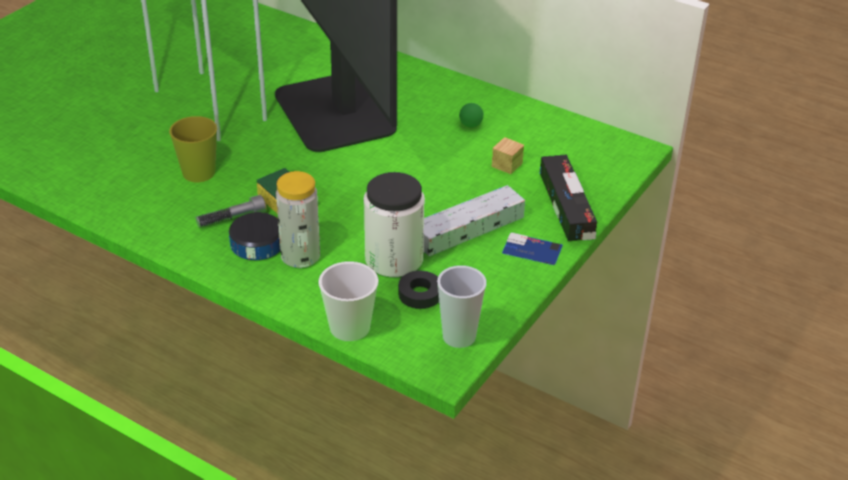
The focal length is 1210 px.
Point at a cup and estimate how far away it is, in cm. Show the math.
Position in the image: (349, 312)
Edges: (348, 262), (348, 340)
Size in the image = 340 - 262 = 78 px
True size: about 11.1 cm
Depth = focal length * true size / size in the image = 1210 * 11.1 / 78 = 172.2 cm
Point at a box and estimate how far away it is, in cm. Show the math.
Position in the image: (568, 198)
Edges: (552, 204), (583, 191)
Size in the image = sqrt((583 - 552)^2 + (204 - 191)^2) = 34 px
True size: about 5.5 cm
Depth = focal length * true size / size in the image = 1210 * 5.5 / 34 = 195.7 cm
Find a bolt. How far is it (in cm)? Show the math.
Position in the image: (233, 211)
Edges: (196, 218), (264, 203)
Size in the image = sqrt((264 - 196)^2 + (218 - 203)^2) = 70 px
True size: about 11.0 cm
Depth = focal length * true size / size in the image = 1210 * 11.0 / 70 = 190.1 cm
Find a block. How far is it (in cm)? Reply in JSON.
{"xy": [507, 155], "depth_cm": 203.5}
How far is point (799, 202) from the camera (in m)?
3.216
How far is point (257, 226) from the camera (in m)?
1.878
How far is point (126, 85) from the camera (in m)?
2.250
